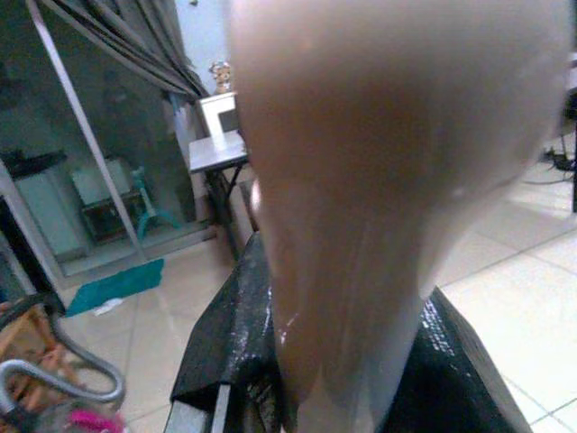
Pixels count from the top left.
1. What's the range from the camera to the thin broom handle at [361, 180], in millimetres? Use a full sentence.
Seen from the camera, the thin broom handle at [361, 180] lies at a depth of 55 mm.
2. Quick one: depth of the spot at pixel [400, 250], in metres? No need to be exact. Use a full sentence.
The spot at pixel [400, 250] appears at a camera distance of 0.06 m.
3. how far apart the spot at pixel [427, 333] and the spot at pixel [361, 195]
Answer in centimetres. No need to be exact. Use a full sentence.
The spot at pixel [427, 333] and the spot at pixel [361, 195] sit about 3 cm from each other.
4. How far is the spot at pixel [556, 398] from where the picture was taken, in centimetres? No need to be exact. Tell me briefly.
The spot at pixel [556, 398] sits 86 cm from the camera.
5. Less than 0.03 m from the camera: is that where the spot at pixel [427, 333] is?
No.
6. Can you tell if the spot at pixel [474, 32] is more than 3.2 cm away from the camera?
Yes.
